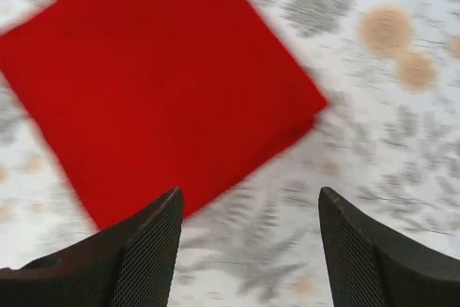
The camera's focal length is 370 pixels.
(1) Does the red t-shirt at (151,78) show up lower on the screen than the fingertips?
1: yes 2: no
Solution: 2
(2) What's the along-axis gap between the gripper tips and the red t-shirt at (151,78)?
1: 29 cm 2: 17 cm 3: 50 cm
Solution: 2
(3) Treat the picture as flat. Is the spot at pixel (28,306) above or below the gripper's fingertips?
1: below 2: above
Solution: 1
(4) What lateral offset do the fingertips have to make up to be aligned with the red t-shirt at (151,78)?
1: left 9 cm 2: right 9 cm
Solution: 1
